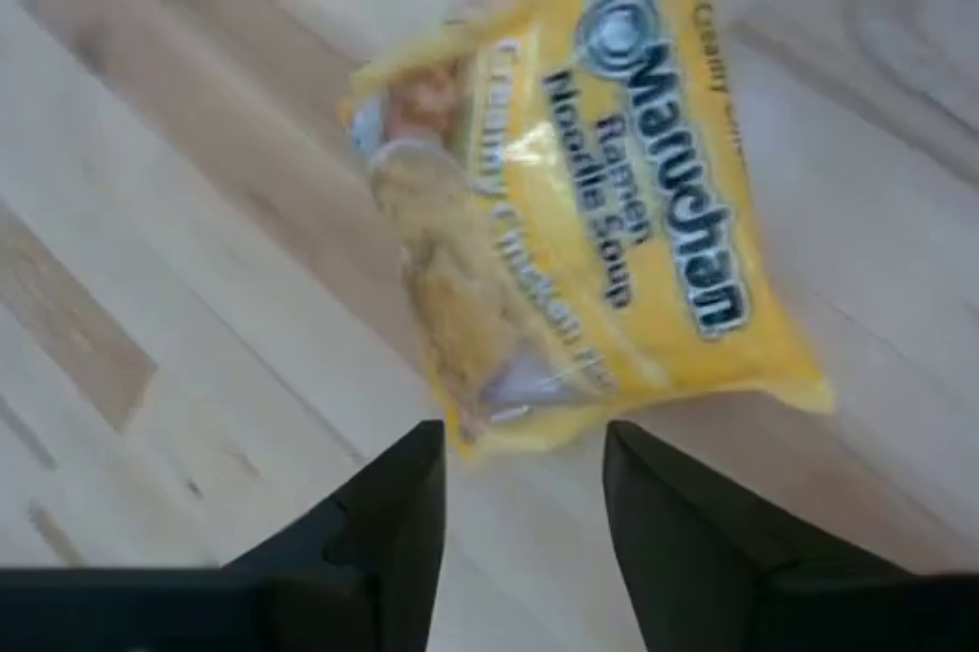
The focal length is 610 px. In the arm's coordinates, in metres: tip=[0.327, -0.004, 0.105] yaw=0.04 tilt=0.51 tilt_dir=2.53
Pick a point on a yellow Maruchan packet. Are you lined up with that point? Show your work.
Yellow Maruchan packet: pixel (543, 125)
Where the gripper would land: (607, 394)
Gap right in the image ≈ -0.018 m
Gap up in the image ≈ 0.077 m
Image right, in the arm's axes = (cos(yaw), sin(yaw)) = (cos(0.04), sin(0.04)) = (0.999, 0.040)
Image up, in the arm's axes = (-sin(yaw), cos(yaw)) = (-0.040, 0.999)
Move = gap right × image right + gap up × image up = -0.018 × (0.999, 0.040) + 0.077 × (-0.040, 0.999) = (-0.021, 0.076) m
New position = tip + move = (0.327, -0.004) + (-0.021, 0.076) = (0.306, 0.072) m
Length of the move = √((-0.021)² + 0.076²) = 0.079 m
Lined up (within 0.02 m)? 0.079 ≥ 0.02, so no
